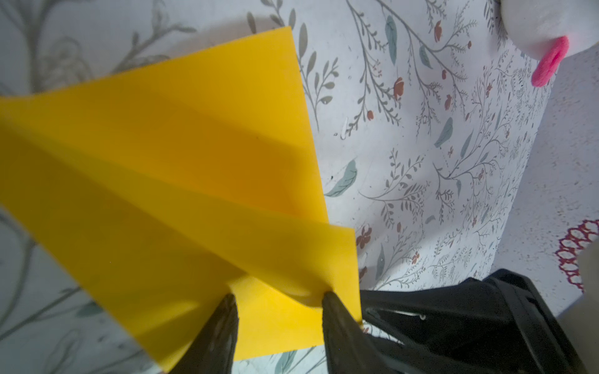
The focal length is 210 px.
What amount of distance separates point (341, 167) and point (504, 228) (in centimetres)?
58.4

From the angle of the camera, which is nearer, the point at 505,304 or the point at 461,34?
the point at 505,304

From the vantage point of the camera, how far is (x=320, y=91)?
0.098 m

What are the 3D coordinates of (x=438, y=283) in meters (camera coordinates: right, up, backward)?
(0.207, -0.121, -0.276)

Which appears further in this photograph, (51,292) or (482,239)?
(482,239)

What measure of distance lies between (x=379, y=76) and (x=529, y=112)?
1.387ft

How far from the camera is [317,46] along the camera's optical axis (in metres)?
0.092

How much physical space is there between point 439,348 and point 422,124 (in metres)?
0.142

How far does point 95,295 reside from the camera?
67mm

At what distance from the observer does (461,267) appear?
330 millimetres

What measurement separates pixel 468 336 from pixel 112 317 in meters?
0.176

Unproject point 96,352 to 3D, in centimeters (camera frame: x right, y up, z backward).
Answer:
(-6.2, -5.3, -7.1)

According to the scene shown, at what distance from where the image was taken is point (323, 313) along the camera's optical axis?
3.65 inches

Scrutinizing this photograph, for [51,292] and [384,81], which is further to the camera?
[384,81]

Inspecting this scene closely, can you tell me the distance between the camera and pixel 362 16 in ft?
0.336

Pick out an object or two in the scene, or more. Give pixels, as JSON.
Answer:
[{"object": "yellow paper", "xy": [178, 161]}]

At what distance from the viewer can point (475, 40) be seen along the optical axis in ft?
0.578

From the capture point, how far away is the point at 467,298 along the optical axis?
0.115 m
